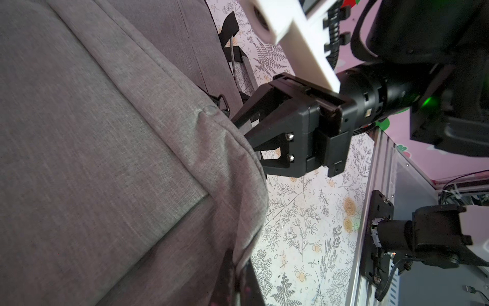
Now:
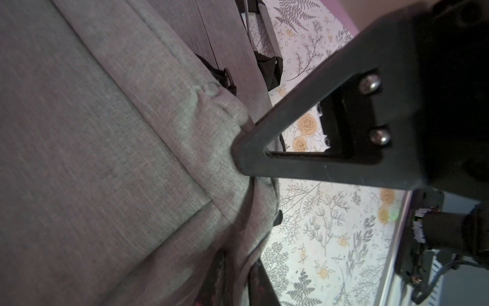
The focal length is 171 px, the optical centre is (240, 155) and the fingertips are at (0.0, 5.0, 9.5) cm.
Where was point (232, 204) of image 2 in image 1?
[224, 197]
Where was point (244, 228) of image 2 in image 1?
[237, 223]
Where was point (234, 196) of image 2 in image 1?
[225, 190]
